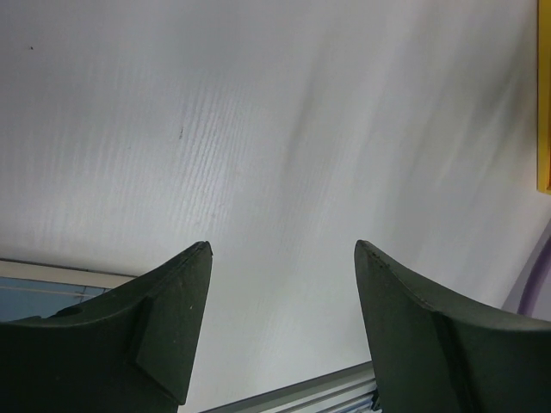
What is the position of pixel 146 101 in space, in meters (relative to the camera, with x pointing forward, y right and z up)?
(0.201, -0.080, 0.064)

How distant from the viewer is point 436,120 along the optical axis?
1.145 ft

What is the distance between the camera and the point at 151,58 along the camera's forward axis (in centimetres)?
19.3

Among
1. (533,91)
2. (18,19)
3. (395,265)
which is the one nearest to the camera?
(395,265)

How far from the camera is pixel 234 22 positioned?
8.21 inches

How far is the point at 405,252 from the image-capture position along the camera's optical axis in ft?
1.384

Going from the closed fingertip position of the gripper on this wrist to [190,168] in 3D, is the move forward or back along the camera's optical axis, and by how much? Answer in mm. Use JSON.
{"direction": "forward", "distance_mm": 82}

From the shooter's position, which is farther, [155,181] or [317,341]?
[317,341]

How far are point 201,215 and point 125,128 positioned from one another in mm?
81

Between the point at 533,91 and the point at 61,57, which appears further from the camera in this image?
the point at 533,91

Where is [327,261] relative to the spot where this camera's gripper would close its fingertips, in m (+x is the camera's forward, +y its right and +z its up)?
(0.199, 0.048, -0.037)

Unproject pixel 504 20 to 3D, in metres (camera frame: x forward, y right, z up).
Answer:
(0.342, 0.231, 0.193)

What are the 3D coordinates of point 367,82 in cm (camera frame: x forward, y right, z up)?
(28.1, 7.3, 10.5)

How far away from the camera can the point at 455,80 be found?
34.0cm

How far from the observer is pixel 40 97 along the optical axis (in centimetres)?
17.4

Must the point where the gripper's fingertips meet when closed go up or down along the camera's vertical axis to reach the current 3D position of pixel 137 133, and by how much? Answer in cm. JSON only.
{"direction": "up", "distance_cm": 6.4}

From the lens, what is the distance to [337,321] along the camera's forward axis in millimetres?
402

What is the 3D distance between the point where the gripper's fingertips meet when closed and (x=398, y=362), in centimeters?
7.0

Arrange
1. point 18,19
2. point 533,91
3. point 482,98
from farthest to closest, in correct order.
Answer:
1. point 533,91
2. point 482,98
3. point 18,19

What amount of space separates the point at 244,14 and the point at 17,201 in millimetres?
173

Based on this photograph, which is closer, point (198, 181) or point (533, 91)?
point (198, 181)

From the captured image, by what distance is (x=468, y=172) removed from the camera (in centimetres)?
42.5

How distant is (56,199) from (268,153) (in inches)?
5.62

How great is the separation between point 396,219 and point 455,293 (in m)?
0.309

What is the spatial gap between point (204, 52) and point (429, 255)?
387 millimetres

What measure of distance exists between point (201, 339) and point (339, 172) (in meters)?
0.196

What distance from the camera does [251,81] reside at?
0.754 feet
